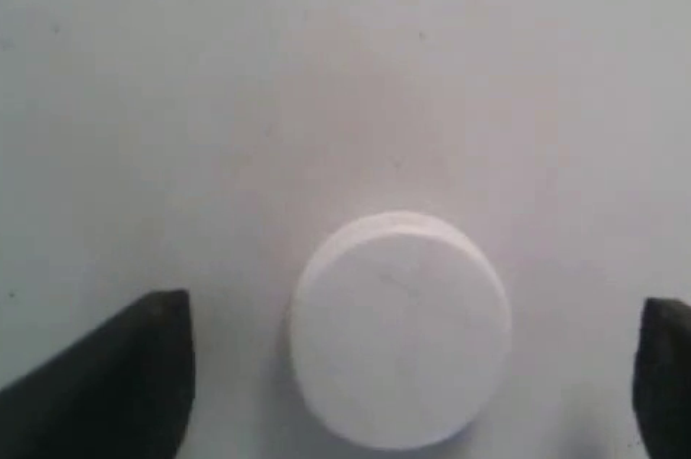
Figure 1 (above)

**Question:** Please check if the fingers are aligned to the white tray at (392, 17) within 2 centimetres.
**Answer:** No

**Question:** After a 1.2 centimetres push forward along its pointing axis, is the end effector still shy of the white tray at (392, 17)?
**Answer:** Yes

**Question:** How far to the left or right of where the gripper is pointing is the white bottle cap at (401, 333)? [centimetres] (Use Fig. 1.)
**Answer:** Left: 0.4 centimetres

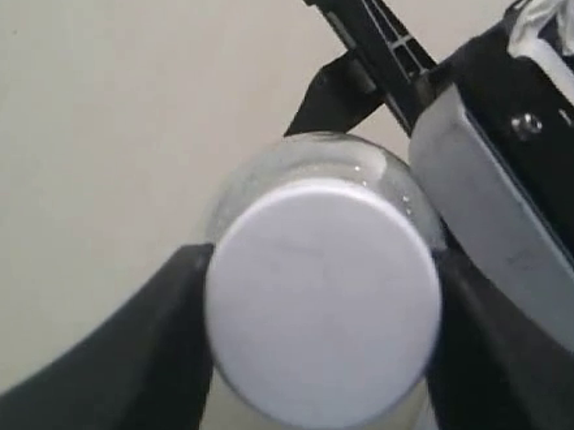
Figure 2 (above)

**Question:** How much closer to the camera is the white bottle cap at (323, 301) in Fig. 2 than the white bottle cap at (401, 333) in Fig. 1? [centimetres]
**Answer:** 2.7 centimetres

